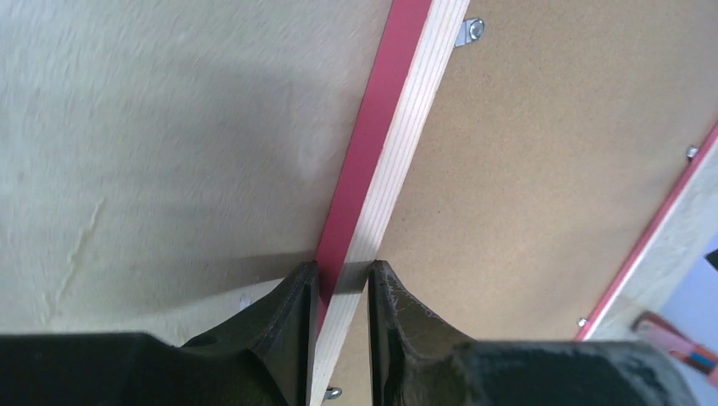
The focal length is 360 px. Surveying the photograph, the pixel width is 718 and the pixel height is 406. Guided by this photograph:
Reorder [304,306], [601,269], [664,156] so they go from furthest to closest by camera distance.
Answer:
1. [601,269]
2. [664,156]
3. [304,306]

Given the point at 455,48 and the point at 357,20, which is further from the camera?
the point at 455,48

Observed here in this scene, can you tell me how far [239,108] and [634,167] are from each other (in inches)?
11.43

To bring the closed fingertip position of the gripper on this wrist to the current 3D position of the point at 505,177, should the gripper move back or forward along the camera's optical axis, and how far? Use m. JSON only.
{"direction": "forward", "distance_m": 0.043}

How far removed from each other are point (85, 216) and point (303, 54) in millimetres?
78

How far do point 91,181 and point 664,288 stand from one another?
699 mm

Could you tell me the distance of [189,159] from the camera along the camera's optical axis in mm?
109

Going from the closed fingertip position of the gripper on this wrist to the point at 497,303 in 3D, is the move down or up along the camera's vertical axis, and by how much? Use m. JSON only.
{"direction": "down", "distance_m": 0.044}

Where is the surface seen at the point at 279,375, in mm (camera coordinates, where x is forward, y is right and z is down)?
(73, -17, 34)

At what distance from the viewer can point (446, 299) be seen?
220mm

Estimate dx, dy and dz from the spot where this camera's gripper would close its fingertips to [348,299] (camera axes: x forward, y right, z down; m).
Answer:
(0.002, 0.001, 0.013)

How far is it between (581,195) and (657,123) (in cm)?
7.9

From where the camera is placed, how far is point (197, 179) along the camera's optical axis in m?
0.113

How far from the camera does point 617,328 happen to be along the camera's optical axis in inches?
19.83

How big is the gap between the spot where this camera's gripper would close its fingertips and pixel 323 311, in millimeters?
20

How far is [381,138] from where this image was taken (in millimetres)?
125

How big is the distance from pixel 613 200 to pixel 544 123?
5.54 inches

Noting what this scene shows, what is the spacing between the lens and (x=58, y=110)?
0.289 ft

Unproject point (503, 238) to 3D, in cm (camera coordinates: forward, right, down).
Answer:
(22.0, 8.4, 1.9)

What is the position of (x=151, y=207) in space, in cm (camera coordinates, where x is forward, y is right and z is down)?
(11.0, -6.5, 0.0)

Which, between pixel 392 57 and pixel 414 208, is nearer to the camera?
pixel 392 57

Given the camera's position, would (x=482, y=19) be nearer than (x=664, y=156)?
Yes

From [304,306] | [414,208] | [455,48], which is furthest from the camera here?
[414,208]

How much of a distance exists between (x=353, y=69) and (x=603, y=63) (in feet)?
0.489

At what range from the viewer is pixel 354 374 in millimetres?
204

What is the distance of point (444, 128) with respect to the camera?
0.152 meters

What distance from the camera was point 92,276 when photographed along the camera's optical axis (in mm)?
110
